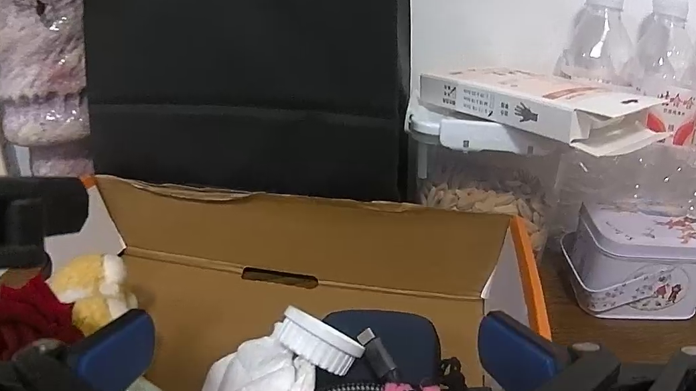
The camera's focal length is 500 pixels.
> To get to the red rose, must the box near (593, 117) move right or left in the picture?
left
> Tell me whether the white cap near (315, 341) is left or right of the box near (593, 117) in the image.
left
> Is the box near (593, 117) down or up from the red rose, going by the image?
up
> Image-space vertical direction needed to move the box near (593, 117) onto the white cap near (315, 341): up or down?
down
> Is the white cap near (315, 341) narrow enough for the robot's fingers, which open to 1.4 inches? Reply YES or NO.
YES
